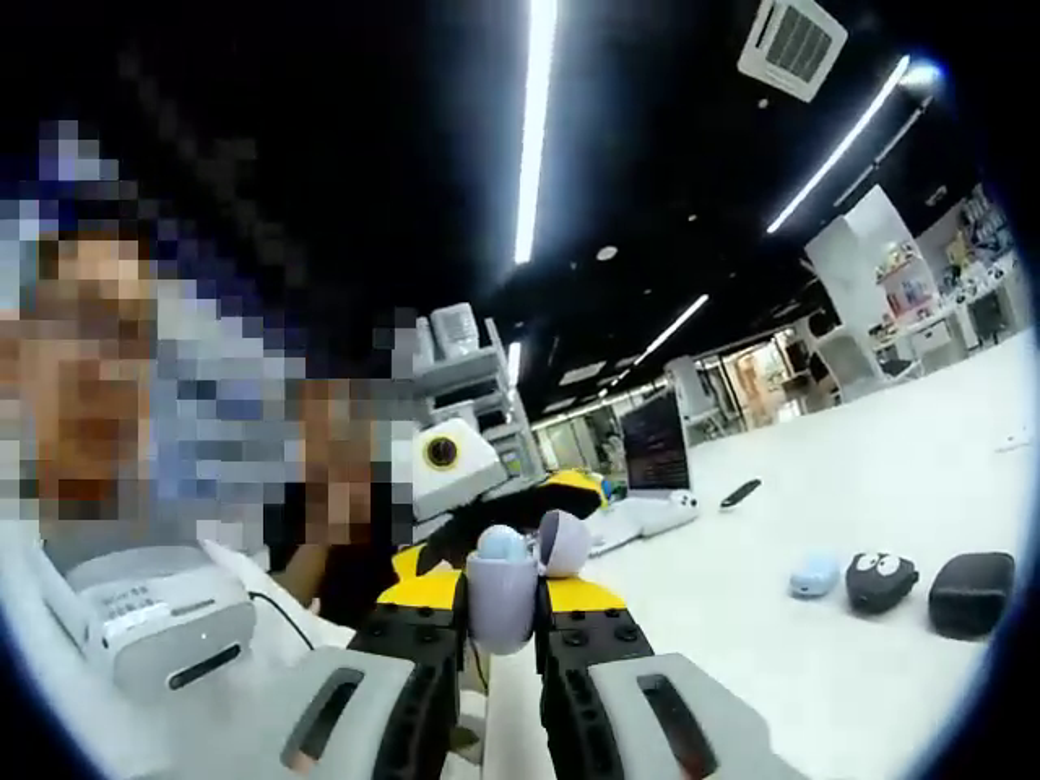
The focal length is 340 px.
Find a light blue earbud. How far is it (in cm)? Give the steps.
Location: (499, 545)
Edge pixels: (478, 543), (527, 543)
Apparent size = 527 - 478 = 49 px
Actual size ~ 1.5 cm
Distance = focal length * actual size / apparent size = 340 * 1.5 / 49 = 10.4 cm
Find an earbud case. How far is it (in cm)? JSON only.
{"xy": [501, 595], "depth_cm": 9.1}
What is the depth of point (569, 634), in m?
0.069
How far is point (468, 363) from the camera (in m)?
2.332
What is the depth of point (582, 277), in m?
3.284
